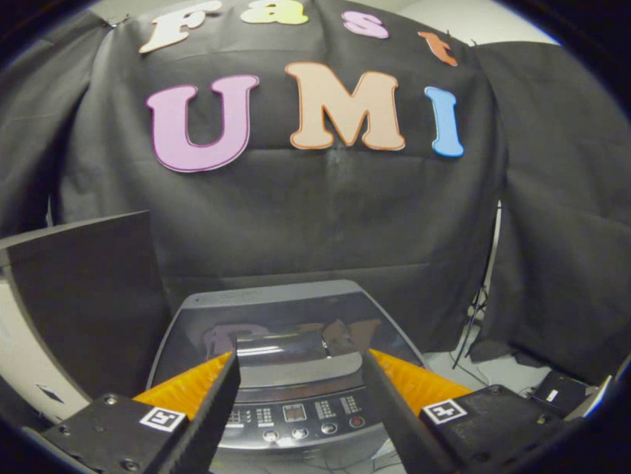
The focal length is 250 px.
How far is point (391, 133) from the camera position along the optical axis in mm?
637

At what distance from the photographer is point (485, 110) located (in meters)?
0.70

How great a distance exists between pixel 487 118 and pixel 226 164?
38.78 inches

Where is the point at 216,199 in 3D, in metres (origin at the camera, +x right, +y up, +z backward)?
(-0.249, 0.112, -0.597)

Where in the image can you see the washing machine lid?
[289, 328]

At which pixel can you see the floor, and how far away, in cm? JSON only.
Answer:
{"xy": [496, 370], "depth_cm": 83.9}

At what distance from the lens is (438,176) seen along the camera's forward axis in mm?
715

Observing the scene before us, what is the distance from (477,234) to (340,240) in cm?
57.2

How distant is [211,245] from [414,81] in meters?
0.86

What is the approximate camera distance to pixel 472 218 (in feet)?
2.59

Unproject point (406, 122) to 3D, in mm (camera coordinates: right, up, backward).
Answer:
(274, 397, -643)

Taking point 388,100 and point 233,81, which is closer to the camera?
point 233,81

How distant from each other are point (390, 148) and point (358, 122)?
12.5 centimetres

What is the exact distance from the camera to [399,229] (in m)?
0.73

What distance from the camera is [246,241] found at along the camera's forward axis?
638mm

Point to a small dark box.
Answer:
[561, 389]

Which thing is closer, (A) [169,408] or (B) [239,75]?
(A) [169,408]

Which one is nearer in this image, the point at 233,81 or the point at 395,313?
the point at 233,81

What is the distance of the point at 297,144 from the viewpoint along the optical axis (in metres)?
0.59

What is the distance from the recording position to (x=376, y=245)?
0.72 meters
